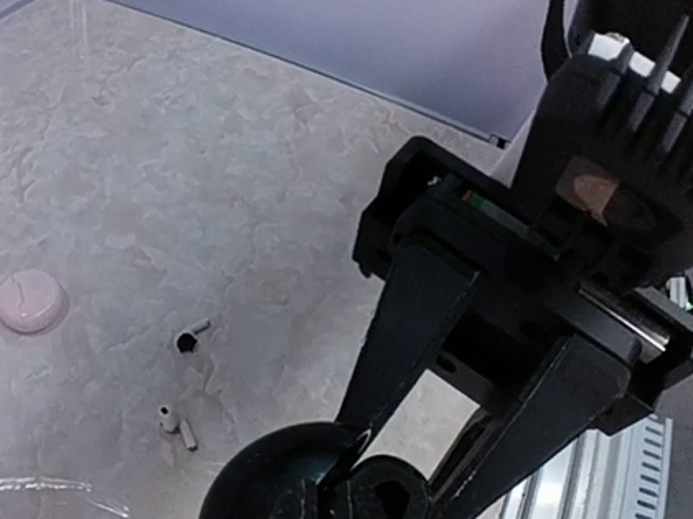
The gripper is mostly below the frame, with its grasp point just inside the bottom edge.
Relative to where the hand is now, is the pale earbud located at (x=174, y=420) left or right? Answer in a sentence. The pale earbud located at (x=174, y=420) is positioned to the gripper's left.
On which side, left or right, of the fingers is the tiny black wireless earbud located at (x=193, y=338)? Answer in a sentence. To reach the tiny black wireless earbud located at (x=193, y=338), the hand has to go left.
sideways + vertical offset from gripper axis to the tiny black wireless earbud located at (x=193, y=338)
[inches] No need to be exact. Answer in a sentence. It's 3 inches to the left and 6 inches down in the gripper's frame.
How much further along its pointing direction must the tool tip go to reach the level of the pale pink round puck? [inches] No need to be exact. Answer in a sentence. Looking down the gripper's axis, the fingertips are behind the pale pink round puck by 10 inches.
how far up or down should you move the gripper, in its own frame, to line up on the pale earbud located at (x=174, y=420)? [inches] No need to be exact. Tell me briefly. The gripper should go 7 inches down.
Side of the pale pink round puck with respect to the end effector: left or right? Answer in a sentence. The pale pink round puck lies to the gripper's left.
